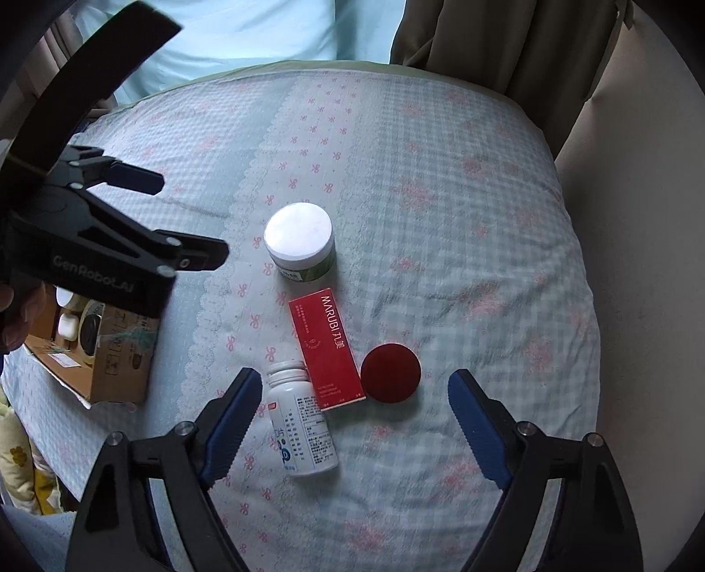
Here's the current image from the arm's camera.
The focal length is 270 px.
What is the depth value of the white-lidded jar at (x=299, y=242) in meters? Number only.
0.244

How far is the dark red lid at (x=390, y=374) from me, looking through this camera in meters? Number only.
0.223

How much distance separates the camera from the red MARUBI box at (x=328, y=349) in meters? Number only.
0.230

Please report the distance between the lens and point (x=484, y=146). Report lengths in meters. Number only.
0.347

Estimate how far from the lens the bed at (x=440, y=175) is. Report lengths in meters. Number only.
0.327

